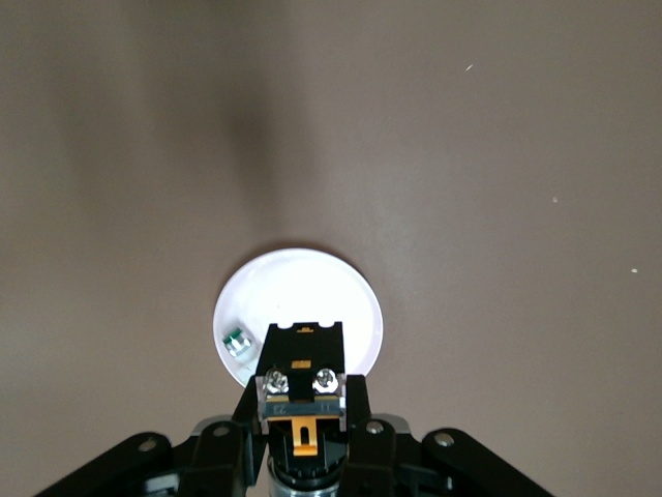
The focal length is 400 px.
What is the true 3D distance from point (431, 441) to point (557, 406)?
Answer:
It comes to 46.7 cm.
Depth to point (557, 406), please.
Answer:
48.1 cm, roughly.
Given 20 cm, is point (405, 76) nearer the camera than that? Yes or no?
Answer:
no
